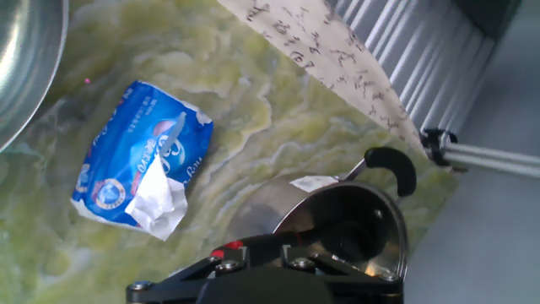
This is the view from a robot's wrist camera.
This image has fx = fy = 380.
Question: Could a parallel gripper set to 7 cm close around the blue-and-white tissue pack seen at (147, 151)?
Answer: No.

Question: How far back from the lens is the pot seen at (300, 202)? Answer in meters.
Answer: The range from the camera to the pot seen at (300, 202) is 0.397 m.

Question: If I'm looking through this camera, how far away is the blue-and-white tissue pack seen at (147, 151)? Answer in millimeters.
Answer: The blue-and-white tissue pack seen at (147, 151) has a depth from the camera of 393 mm.

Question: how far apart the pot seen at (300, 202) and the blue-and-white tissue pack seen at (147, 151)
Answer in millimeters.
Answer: The straight-line distance between the pot seen at (300, 202) and the blue-and-white tissue pack seen at (147, 151) is 167 mm.

